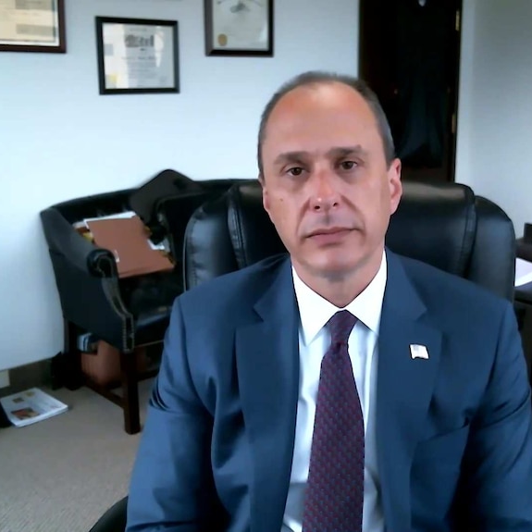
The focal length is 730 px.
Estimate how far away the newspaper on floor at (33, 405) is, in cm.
311.5
